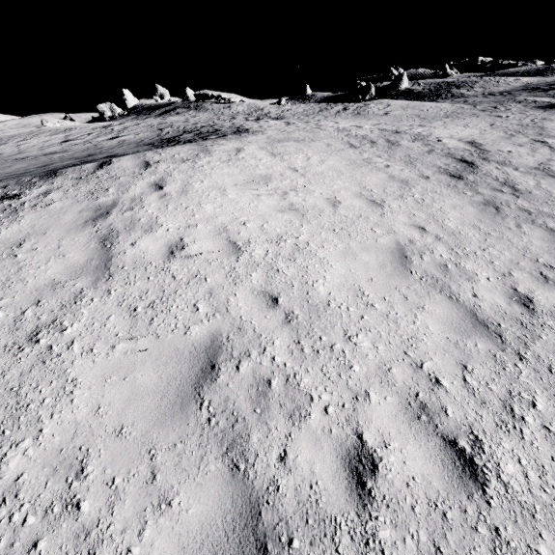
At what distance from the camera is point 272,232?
20.2ft

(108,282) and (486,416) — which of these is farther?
(108,282)

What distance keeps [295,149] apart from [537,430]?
1015 centimetres

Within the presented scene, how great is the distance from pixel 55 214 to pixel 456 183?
34.4 feet

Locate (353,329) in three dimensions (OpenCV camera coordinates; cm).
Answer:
(106, 72, 434)

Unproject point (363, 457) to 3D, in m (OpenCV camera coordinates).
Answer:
(0.86, 1.80, 3.14)

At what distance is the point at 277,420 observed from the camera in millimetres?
3361

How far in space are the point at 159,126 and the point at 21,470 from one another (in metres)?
22.9

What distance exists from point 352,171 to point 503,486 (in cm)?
850

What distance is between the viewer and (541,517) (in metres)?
2.85

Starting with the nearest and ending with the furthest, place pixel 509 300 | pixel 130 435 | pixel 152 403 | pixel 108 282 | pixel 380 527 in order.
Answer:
1. pixel 380 527
2. pixel 130 435
3. pixel 152 403
4. pixel 108 282
5. pixel 509 300

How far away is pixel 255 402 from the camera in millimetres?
3497

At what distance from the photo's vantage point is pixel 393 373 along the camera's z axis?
12.7 feet

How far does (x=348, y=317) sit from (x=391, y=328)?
1.98 feet

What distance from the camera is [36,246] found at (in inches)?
208

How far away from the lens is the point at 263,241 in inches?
229

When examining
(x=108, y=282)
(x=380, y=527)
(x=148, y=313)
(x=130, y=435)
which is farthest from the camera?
(x=108, y=282)

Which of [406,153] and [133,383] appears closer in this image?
[133,383]

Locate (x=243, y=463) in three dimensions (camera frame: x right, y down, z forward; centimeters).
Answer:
(-33, 182, 303)

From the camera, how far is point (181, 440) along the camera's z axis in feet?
10.3

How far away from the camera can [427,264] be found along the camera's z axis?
5.75 m

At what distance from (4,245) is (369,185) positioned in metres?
8.35

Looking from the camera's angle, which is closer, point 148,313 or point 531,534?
point 531,534
